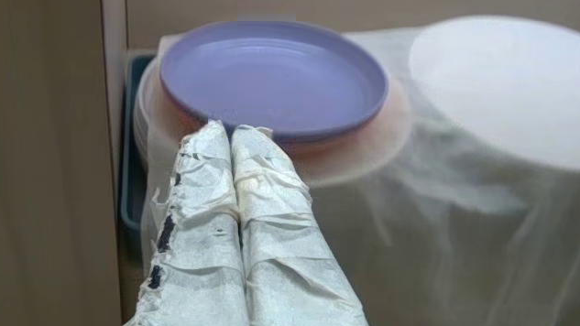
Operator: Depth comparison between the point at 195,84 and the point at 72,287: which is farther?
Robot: The point at 195,84.
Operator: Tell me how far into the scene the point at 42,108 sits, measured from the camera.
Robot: 32.0 centimeters.
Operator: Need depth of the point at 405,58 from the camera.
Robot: 61.8 centimeters.
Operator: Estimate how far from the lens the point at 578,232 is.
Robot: 53.6 centimeters.
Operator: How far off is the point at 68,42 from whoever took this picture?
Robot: 29.7 centimeters.
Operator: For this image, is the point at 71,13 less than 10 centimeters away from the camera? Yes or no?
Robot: No.
